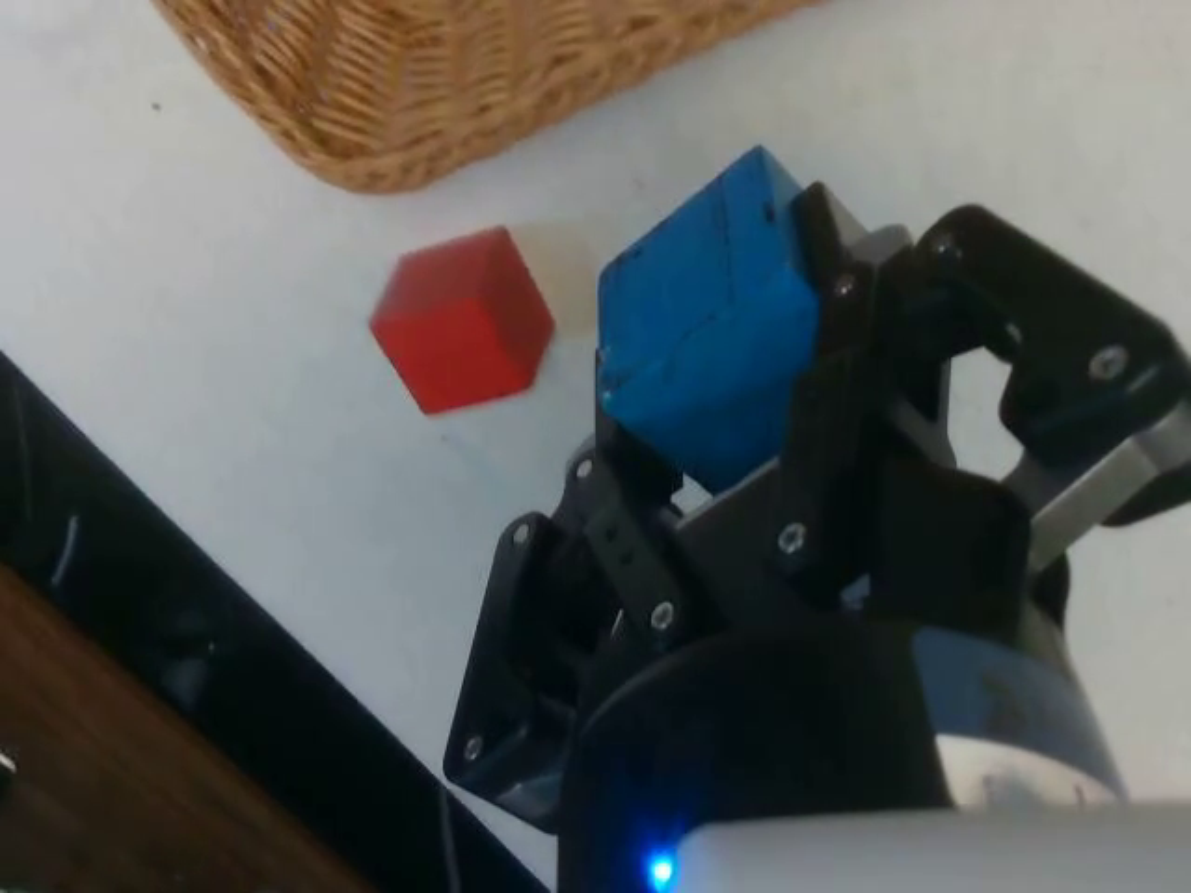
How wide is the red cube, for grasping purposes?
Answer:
approx. 6.7 cm
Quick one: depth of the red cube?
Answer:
approx. 42.1 cm
